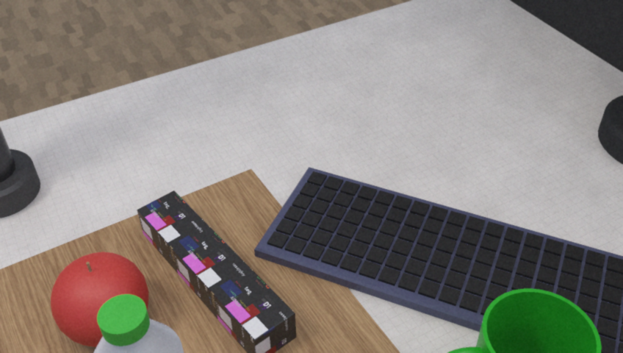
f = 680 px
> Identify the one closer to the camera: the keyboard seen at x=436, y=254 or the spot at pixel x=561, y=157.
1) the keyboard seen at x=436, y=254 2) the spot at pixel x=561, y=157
1)
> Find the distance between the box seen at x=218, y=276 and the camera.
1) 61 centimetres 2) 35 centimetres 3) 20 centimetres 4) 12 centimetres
1)
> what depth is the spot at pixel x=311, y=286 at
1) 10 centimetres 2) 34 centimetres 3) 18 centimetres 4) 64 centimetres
4)
